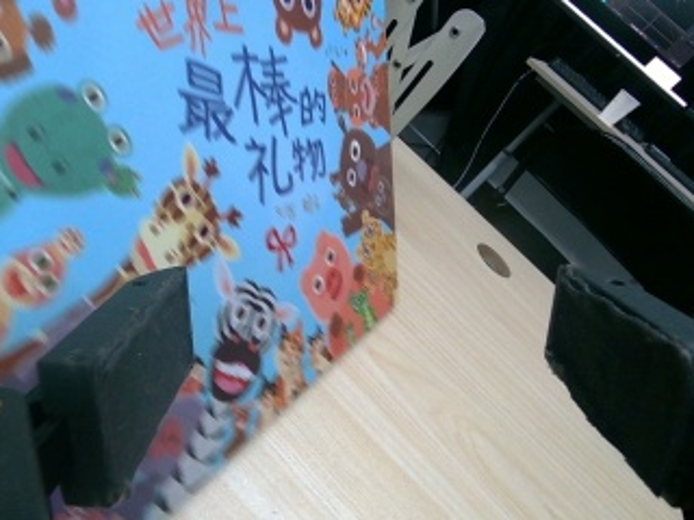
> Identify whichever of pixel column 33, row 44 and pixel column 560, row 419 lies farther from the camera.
pixel column 560, row 419
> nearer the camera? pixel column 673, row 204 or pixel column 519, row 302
pixel column 519, row 302
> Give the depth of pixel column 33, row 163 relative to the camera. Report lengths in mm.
around 134 mm
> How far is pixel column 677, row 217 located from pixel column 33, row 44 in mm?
around 1085 mm
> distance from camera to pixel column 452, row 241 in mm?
around 505 mm
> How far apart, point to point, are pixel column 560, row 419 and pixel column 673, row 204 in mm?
around 743 mm
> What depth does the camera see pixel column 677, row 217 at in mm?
around 933 mm
